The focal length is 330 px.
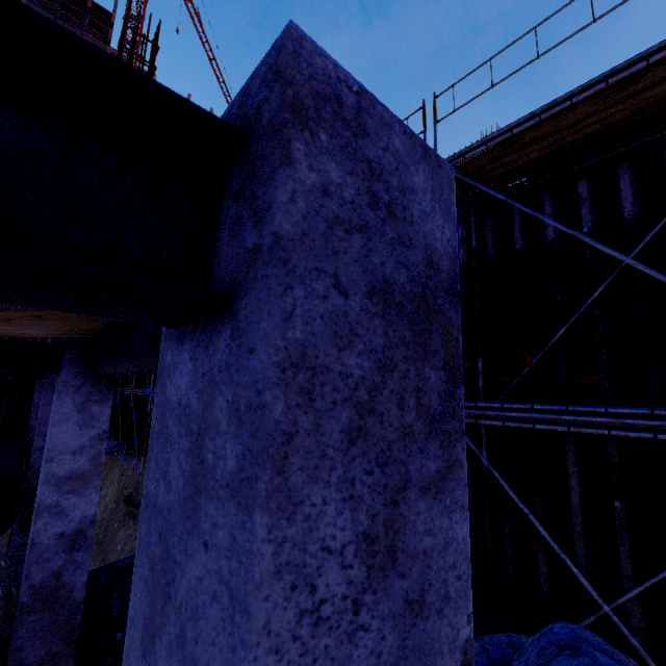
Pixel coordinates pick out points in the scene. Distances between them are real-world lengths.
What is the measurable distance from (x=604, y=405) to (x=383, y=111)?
549cm

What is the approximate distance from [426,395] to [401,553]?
322mm

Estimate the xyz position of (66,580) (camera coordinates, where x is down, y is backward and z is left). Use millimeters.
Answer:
(2980, -4016, 3219)

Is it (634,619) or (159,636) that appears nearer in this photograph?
(159,636)

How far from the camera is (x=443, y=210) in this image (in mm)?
938

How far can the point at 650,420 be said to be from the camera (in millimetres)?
3238

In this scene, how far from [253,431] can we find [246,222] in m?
0.39

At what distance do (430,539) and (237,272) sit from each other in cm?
69

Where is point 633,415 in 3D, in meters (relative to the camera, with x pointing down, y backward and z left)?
(0.85, -3.44, -3.10)

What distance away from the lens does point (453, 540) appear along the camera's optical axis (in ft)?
2.57

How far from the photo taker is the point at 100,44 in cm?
6278

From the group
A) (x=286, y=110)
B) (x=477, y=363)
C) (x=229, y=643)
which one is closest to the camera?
(x=229, y=643)

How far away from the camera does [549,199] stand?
18.6 ft

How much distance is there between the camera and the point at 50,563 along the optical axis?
394 centimetres

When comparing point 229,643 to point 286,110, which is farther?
point 286,110

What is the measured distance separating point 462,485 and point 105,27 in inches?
4023

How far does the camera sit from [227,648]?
48 centimetres

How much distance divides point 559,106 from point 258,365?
563cm

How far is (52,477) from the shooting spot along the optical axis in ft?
13.3

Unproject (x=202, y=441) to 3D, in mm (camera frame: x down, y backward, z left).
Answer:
(212, -649, 255)

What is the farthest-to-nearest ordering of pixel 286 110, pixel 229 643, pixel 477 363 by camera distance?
pixel 477 363
pixel 286 110
pixel 229 643

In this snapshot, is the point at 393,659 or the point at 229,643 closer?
the point at 229,643

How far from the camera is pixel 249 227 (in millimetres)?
627
